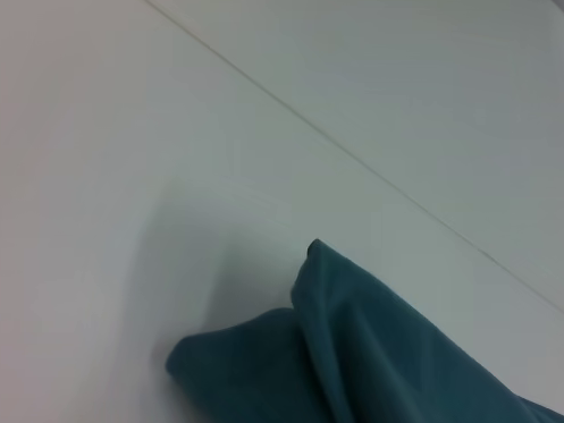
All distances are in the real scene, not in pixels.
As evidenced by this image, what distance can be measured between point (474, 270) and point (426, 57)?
0.639ft

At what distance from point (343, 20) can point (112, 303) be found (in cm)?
30.0

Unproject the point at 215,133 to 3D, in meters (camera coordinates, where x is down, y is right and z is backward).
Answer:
(-0.035, -0.030, -0.313)

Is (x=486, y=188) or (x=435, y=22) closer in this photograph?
(x=486, y=188)

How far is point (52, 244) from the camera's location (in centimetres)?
22.6

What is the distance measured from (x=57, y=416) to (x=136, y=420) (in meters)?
0.025

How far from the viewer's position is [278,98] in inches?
14.26

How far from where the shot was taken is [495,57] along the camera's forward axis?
0.636 m

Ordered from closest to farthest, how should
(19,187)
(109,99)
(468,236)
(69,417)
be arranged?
(69,417) → (19,187) → (109,99) → (468,236)

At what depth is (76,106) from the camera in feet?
0.873

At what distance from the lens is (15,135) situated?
0.787 ft

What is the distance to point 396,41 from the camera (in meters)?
0.506

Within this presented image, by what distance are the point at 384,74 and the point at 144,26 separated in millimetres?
193

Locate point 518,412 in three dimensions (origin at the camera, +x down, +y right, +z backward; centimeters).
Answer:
(9.6, 11.2, -32.8)

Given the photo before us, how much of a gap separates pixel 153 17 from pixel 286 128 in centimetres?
8.3

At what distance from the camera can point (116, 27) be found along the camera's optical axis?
30.7cm

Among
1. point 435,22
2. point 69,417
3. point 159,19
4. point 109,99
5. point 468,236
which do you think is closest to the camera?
point 69,417

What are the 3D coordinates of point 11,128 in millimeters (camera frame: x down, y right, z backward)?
(-28, -92, -240)

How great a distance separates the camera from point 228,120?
1.065 feet

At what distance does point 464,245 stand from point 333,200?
108mm

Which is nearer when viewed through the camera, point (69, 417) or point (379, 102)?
point (69, 417)

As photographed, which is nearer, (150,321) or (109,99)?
(150,321)

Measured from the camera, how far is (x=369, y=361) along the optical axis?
27.2cm
